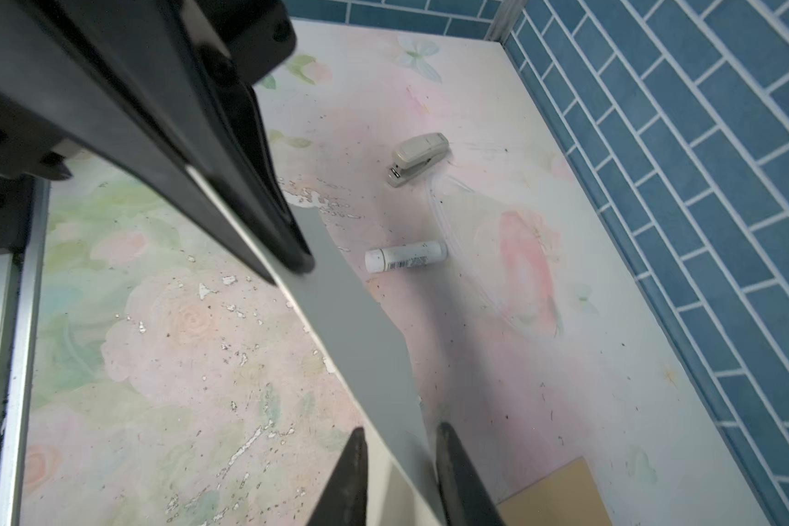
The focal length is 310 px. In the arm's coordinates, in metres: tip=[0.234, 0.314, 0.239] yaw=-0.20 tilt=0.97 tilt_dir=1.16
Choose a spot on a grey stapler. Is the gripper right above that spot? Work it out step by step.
Grey stapler: at (418, 159)
Going straight down, the gripper lands at: (326, 436)
Offset right in the picture ~ 0.086 m
Offset up in the picture ~ 0.300 m
Picture right, in the arm's axes = (cos(yaw), sin(yaw)) = (cos(-0.20), sin(-0.20)) = (0.980, -0.199)
Picture up, in the arm's axes = (-sin(yaw), cos(yaw)) = (0.199, 0.980)
Move = offset right * picture right + offset up * picture up = 0.086 * (0.980, -0.199) + 0.300 * (0.199, 0.980) = (0.144, 0.277) m
Target = tip + move = (0.234, 0.314) + (0.144, 0.277) = (0.378, 0.591) m
Length of the move = sqrt(0.144**2 + 0.277**2) = 0.312 m
Lined up (within 0.02 m)? 0.312 >= 0.02, so no
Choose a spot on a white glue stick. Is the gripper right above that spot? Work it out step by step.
White glue stick: at (406, 256)
Going straight down, the gripper lands at: (326, 436)
Offset right in the picture ~ 0.073 m
Offset up in the picture ~ 0.172 m
Picture right, in the arm's axes = (cos(yaw), sin(yaw)) = (cos(-0.20), sin(-0.20)) = (0.980, -0.199)
Picture up, in the arm's axes = (-sin(yaw), cos(yaw)) = (0.199, 0.980)
Move = offset right * picture right + offset up * picture up = 0.073 * (0.980, -0.199) + 0.172 * (0.199, 0.980) = (0.106, 0.154) m
Target = tip + move = (0.234, 0.314) + (0.106, 0.154) = (0.340, 0.468) m
Length of the move = sqrt(0.106**2 + 0.154**2) = 0.187 m
Lined up (within 0.02 m)? 0.187 >= 0.02, so no
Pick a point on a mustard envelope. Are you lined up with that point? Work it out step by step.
Mustard envelope: at (557, 495)
Going straight down, the gripper lands at: (326, 436)
Offset right in the picture ~ 0.243 m
Offset up in the picture ~ -0.055 m
Picture right, in the arm's axes = (cos(yaw), sin(yaw)) = (cos(-0.20), sin(-0.20)) = (0.980, -0.199)
Picture up, in the arm's axes = (-sin(yaw), cos(yaw)) = (0.199, 0.980)
Move = offset right * picture right + offset up * picture up = 0.243 * (0.980, -0.199) + (-0.055) * (0.199, 0.980) = (0.227, -0.102) m
Target = tip + move = (0.234, 0.314) + (0.227, -0.102) = (0.461, 0.212) m
Length of the move = sqrt(0.227**2 + (-0.102)**2) = 0.249 m
Lined up (within 0.02 m)? 0.249 >= 0.02, so no
